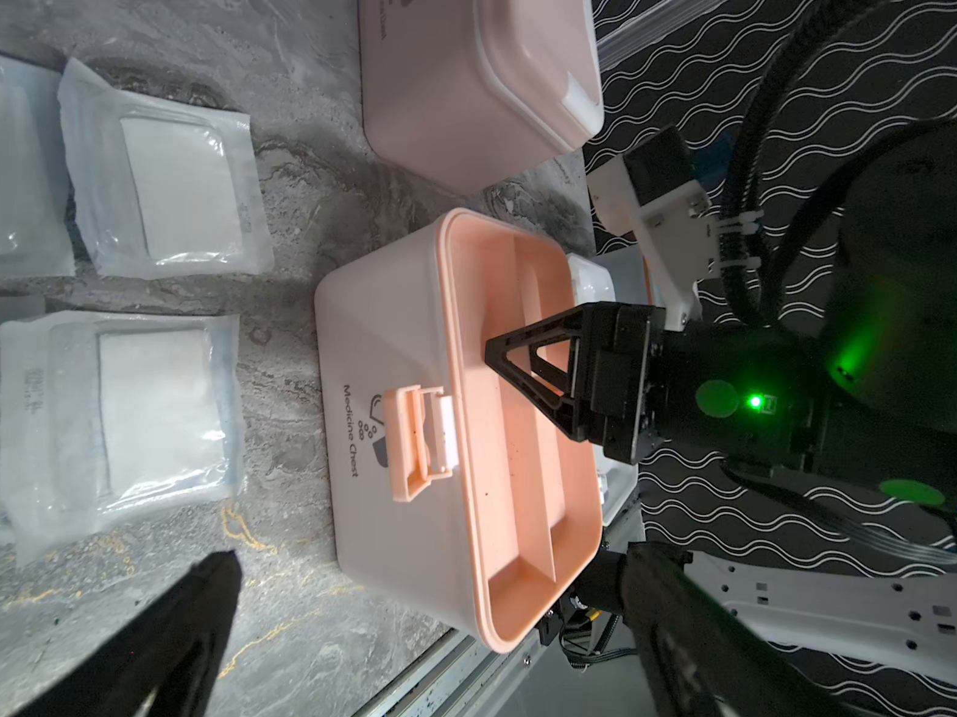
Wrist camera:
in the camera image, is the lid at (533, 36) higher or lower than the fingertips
Higher.
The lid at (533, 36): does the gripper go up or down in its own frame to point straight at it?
Up.
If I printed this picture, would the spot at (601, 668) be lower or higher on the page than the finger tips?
Lower.
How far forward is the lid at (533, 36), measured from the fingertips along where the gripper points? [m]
0.26 m.
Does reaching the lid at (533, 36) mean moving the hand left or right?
Right.
